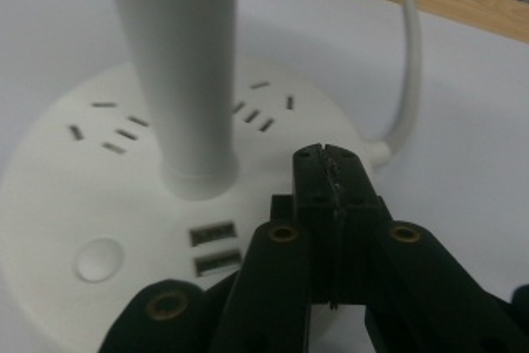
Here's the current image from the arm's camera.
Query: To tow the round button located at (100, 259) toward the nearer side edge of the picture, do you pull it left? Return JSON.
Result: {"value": "yes"}
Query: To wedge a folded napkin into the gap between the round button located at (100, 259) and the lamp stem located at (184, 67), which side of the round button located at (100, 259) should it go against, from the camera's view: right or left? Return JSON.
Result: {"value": "right"}
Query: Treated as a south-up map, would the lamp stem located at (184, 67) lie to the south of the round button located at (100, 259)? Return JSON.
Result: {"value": "yes"}
